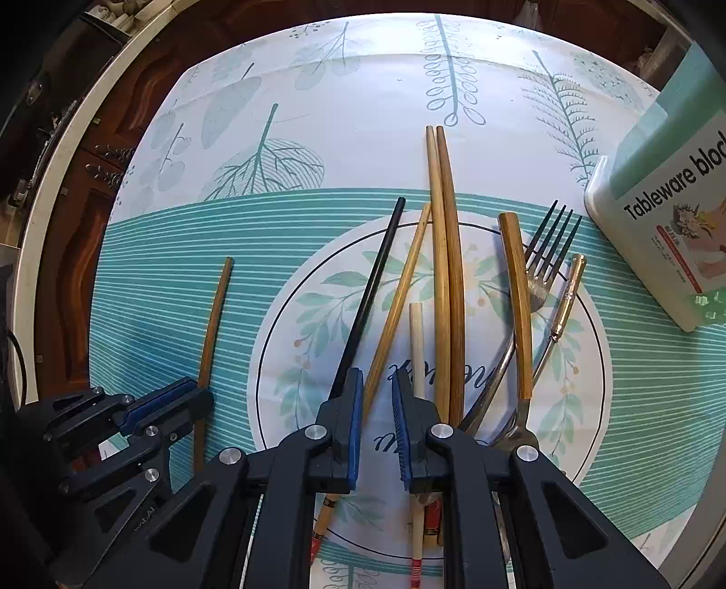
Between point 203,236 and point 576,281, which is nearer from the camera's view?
point 576,281

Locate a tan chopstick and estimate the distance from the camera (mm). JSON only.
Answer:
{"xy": [399, 300], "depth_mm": 117}

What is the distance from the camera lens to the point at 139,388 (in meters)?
0.140

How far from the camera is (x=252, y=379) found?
12.5 cm

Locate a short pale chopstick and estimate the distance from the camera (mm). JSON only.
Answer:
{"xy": [415, 344], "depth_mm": 113}

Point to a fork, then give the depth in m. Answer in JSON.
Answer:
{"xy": [545, 253], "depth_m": 0.110}

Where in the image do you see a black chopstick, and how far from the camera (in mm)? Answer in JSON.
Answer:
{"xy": [371, 293], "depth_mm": 118}

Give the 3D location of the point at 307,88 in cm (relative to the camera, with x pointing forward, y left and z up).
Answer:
(13.9, 4.4, 14.9)

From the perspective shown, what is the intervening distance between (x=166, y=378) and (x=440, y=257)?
0.167 meters

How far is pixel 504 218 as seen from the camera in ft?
0.355

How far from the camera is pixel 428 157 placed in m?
0.120

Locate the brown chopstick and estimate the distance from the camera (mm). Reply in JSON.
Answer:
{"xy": [214, 317], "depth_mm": 129}

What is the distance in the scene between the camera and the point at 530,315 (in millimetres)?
109

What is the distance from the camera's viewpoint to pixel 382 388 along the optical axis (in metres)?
0.116

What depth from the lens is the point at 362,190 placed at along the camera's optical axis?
12.5cm

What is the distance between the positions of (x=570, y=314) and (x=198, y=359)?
0.186 metres

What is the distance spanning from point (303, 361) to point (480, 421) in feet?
0.263

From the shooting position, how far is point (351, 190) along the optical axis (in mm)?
126

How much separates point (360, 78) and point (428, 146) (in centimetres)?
7.7

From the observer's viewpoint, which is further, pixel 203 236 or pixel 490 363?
pixel 203 236

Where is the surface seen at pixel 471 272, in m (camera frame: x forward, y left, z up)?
(0.114, -0.041, 0.017)

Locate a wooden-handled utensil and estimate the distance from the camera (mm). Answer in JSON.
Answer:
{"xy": [517, 293], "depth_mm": 105}
